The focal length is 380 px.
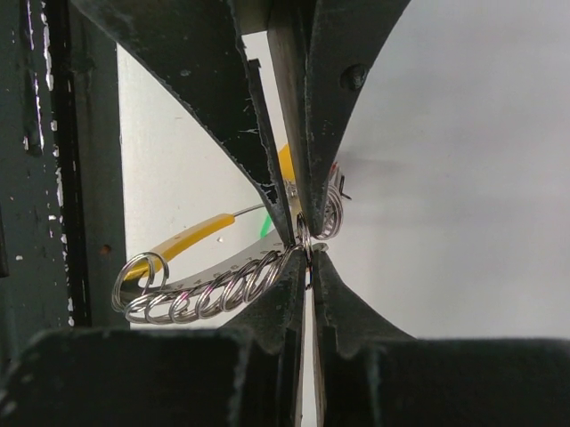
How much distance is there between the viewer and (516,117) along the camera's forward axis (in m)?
0.312

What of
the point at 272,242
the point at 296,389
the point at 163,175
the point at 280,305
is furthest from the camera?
the point at 163,175

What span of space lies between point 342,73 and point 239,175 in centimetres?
21.3

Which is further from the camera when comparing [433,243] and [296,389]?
[433,243]

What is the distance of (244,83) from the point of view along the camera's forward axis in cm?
8.6

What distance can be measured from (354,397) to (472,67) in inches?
12.90

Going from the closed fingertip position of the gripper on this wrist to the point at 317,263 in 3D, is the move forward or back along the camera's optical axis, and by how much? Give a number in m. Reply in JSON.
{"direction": "back", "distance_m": 0.026}

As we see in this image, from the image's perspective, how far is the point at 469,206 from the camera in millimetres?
326

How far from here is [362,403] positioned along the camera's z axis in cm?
3.3

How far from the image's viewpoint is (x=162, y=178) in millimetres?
292

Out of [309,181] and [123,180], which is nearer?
[309,181]

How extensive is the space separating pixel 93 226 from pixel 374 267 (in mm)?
228

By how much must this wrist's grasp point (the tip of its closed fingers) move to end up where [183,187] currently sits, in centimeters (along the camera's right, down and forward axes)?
(-8.5, -3.7, 14.6)

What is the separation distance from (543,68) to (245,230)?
284 mm

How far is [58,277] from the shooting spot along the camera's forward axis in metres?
0.297

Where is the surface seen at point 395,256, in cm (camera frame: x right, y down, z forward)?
(9.7, 3.8, 32.9)

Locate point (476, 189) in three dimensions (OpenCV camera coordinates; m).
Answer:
(0.168, -0.021, 0.323)

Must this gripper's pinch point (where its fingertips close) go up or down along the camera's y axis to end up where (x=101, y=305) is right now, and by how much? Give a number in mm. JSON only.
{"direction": "down", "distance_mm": 57}

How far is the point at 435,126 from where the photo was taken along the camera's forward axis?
30.6 centimetres

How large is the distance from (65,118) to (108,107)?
3.0 centimetres

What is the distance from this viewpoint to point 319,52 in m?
0.082

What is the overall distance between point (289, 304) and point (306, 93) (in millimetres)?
51

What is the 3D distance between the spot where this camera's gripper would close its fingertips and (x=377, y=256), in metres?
0.192

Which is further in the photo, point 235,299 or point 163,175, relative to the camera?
point 163,175

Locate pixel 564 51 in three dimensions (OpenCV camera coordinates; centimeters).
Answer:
(23.5, -13.7, 30.3)

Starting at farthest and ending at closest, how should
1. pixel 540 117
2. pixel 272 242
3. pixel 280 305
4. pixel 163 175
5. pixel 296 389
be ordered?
pixel 540 117 → pixel 163 175 → pixel 272 242 → pixel 280 305 → pixel 296 389

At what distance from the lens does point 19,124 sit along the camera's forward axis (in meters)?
0.271
